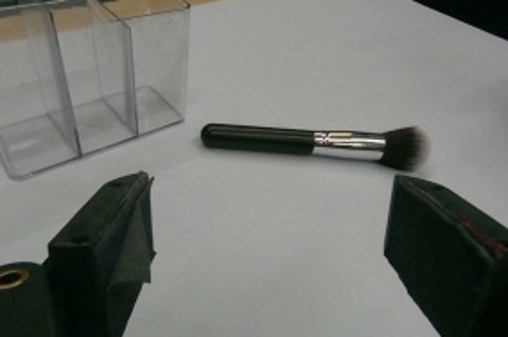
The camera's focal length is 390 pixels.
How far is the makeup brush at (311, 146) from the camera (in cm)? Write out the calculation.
Real span ≈ 15.7 cm
Edges: (205, 144), (427, 149)
Span in pixels = √((427 − 205)² + (149 − 144)²) = 222 px
Distance from the camera = focal length × real span / span in pixels = 390 × 15.7 / 222 = 27.6 cm
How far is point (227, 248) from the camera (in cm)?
21.9
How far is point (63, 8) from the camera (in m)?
0.191
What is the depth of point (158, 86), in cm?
26.1
